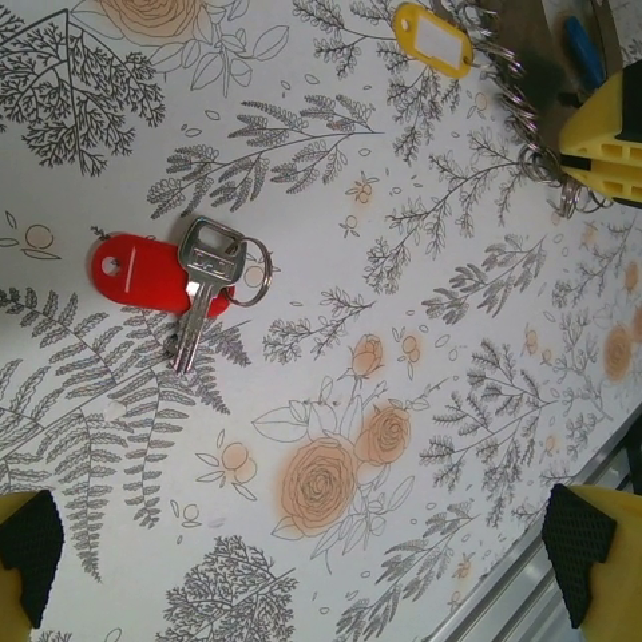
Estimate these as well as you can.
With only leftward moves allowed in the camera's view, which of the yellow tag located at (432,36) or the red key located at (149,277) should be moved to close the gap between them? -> the yellow tag
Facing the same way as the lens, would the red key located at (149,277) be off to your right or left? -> left
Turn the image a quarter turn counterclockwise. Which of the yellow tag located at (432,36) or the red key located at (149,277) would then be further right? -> the red key
